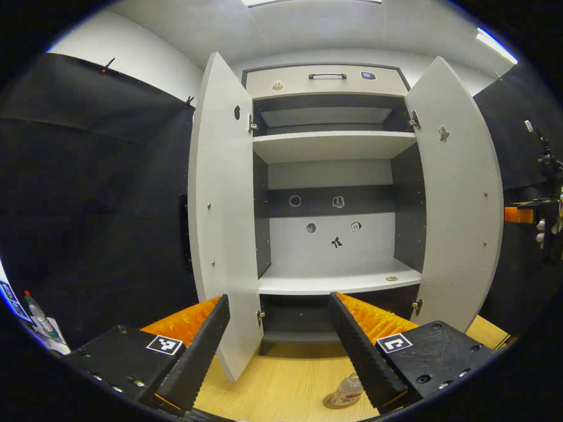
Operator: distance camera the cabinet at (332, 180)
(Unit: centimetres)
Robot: 69.7 centimetres or so.
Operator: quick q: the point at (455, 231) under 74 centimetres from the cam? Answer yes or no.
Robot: Yes
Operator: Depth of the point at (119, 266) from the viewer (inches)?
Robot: It's roughly 24.3 inches from the lens.
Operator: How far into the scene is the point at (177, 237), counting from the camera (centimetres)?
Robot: The point at (177, 237) sits about 97.3 centimetres away.
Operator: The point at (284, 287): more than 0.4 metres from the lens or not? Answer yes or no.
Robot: Yes
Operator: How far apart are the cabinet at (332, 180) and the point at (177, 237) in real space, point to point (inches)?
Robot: Just about 32.6 inches.
